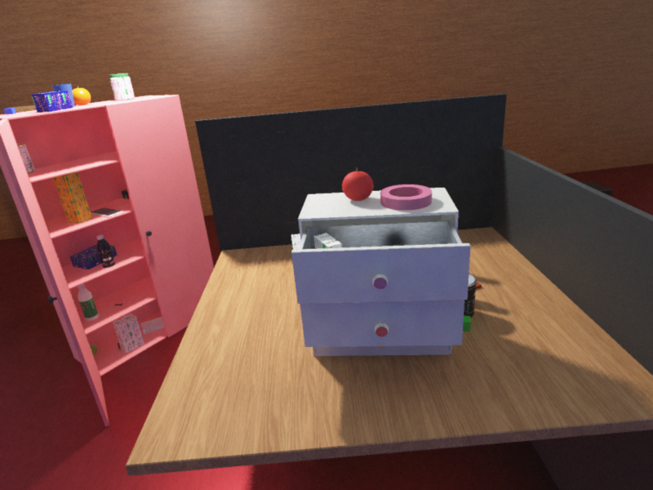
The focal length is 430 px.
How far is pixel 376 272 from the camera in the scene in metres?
0.799

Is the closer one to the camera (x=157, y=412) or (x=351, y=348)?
(x=157, y=412)

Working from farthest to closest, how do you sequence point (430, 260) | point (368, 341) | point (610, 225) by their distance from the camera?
1. point (610, 225)
2. point (368, 341)
3. point (430, 260)

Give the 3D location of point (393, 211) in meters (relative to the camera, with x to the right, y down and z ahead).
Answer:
(0.146, -0.073, 0.935)

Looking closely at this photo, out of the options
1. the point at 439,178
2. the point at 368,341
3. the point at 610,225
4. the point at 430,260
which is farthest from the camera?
the point at 439,178

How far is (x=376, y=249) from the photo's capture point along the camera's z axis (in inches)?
30.73

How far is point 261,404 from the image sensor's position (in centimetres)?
94.2

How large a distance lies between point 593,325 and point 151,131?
192.4cm

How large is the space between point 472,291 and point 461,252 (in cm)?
40.9

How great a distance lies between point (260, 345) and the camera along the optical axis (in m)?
1.137

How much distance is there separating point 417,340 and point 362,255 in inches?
9.10

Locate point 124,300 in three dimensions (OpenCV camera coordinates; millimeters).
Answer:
(-1053, 287, 2252)

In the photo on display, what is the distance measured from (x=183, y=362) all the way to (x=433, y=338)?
2.074 ft

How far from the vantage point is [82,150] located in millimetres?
2080

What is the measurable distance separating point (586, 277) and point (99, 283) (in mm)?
2193

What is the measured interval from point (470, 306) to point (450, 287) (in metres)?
0.398

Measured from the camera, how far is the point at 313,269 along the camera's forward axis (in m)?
0.808

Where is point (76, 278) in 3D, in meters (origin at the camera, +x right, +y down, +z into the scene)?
(-1.142, 0.155, 1.971)

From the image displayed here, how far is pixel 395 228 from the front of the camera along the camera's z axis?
3.110 ft

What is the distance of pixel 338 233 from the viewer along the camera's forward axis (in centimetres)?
96.4

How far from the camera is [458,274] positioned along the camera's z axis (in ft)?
2.583

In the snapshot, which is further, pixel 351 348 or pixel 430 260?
pixel 351 348

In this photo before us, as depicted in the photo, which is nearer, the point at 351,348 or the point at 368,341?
the point at 368,341
